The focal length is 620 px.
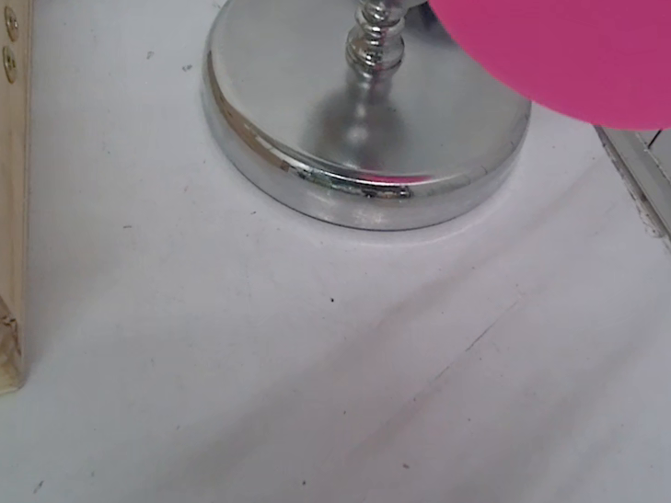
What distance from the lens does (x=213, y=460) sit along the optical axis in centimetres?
19.6

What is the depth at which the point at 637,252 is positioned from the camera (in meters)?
0.258

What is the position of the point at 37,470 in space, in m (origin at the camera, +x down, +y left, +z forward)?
(0.059, 0.087, 0.189)

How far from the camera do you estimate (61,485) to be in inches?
7.39

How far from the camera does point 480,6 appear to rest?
0.123m

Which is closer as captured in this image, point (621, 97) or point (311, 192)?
point (621, 97)

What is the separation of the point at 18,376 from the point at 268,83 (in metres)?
0.135

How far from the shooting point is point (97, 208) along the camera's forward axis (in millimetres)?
239

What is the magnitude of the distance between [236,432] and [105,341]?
0.053 m

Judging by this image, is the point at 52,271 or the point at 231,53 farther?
the point at 231,53

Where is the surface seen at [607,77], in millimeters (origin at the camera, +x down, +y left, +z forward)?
(-32, -54, 118)

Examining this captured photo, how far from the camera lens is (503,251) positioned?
0.250 meters

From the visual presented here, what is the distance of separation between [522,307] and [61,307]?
0.546 ft

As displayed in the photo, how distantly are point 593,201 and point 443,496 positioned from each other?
5.64 inches

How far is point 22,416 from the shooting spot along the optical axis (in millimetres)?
197

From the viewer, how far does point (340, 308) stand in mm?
228

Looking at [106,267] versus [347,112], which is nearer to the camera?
[106,267]

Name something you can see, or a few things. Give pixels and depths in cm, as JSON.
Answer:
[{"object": "silver stand", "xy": [359, 143], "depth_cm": 24.3}]
